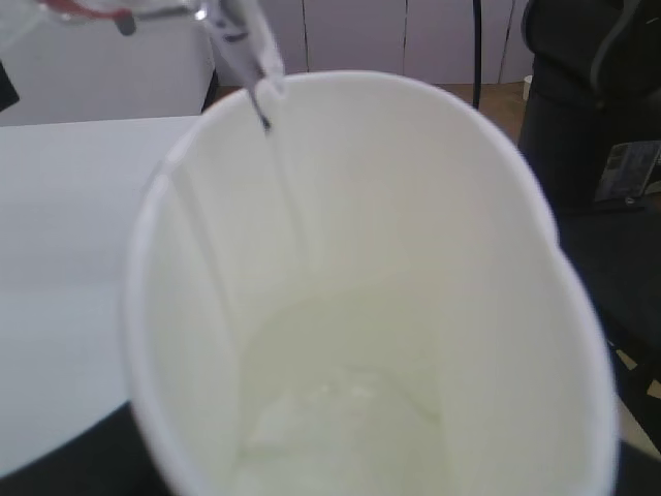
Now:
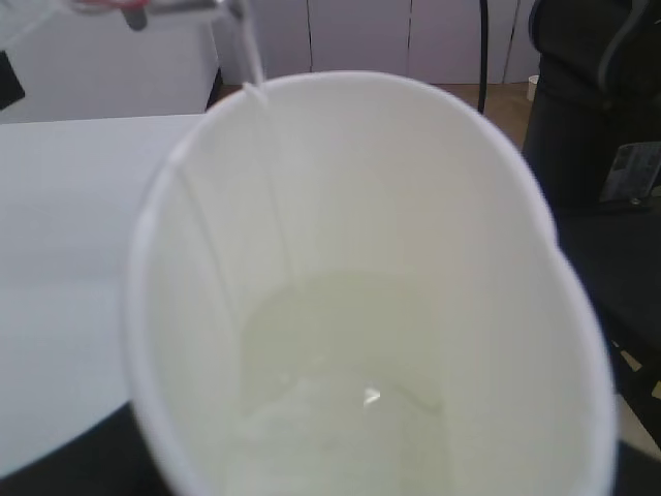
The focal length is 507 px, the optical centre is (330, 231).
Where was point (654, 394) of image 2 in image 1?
[649, 392]
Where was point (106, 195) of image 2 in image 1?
[102, 199]
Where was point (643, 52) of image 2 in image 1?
[636, 51]
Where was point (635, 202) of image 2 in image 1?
[629, 201]
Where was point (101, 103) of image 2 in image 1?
[97, 107]
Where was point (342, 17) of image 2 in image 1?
[337, 18]
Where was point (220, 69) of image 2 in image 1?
[216, 72]
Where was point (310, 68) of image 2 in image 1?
[308, 69]
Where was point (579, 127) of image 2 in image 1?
[573, 127]
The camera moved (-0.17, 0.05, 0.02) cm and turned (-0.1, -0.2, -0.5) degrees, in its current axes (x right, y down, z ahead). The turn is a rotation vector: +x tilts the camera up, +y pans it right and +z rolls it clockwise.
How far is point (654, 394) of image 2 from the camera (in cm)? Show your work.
In image 1: (649, 392)
Lens distortion: small
Corrected for the turn = (649, 392) rotated by (0.1, 0.2, 0.5) degrees = (650, 394)
Parallax in x = 650 − 654 = -4 px, too small to triangulate
Depth ≈ 32.2 cm
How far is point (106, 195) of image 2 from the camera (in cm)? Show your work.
In image 1: (102, 199)
Lens distortion: small
Corrected for the turn = (102, 199) rotated by (0.1, 0.2, 0.5) degrees = (104, 196)
Parallax in x = 104 − 106 = -2 px, too small to triangulate
Depth ≈ 46.6 cm
